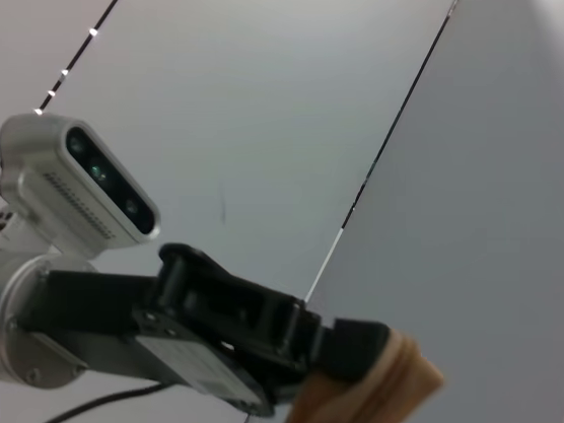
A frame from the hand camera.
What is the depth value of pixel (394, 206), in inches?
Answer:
About 30.0 in
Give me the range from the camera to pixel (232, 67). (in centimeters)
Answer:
About 73.4 cm
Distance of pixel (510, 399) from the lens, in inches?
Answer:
About 22.0 in
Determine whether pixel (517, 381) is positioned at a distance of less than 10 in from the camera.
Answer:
No
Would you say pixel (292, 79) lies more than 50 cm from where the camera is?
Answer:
Yes
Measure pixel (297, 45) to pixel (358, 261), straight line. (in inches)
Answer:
About 11.0 in
